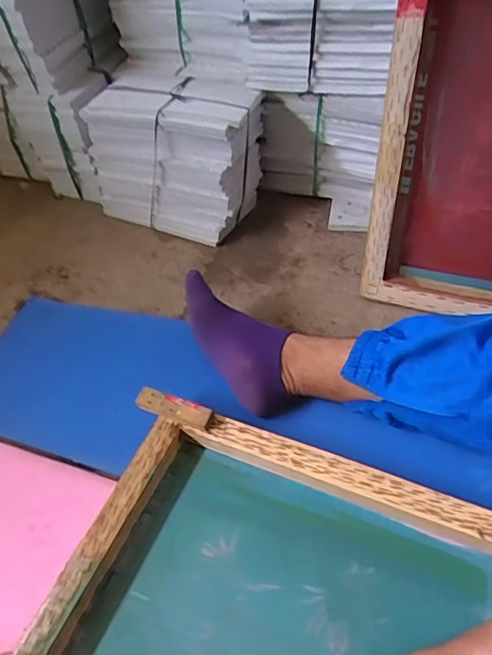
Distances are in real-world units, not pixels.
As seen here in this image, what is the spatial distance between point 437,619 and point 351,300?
46.4 cm

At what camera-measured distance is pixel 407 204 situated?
749 mm

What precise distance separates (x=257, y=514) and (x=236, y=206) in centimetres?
54.7

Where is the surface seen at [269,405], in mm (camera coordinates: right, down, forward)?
(33, 106, 699)

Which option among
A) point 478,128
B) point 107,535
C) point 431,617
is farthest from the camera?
point 478,128

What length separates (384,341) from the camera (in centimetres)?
61.2

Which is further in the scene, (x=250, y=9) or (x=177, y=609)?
(x=250, y=9)

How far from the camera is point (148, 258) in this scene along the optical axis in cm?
95.7

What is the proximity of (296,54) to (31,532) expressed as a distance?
794mm

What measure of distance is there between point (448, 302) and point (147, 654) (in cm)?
60.5

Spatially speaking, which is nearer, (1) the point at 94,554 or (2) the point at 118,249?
(1) the point at 94,554

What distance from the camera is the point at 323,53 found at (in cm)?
84.7

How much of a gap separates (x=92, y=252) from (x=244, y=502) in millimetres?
579

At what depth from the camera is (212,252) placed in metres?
0.944

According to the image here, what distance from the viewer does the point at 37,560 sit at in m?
0.607

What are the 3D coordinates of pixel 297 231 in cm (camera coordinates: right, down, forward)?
(9.7, -18.2, 97.3)

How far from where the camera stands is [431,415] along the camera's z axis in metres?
0.580

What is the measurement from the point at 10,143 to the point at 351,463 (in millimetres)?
945

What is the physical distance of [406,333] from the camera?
598 mm

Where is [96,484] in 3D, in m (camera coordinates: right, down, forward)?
(-0.192, 0.201, 0.658)

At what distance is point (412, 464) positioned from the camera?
65.0 cm

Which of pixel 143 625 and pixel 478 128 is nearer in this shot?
pixel 143 625

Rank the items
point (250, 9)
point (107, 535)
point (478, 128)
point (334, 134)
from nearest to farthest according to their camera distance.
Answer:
point (107, 535) < point (478, 128) < point (250, 9) < point (334, 134)
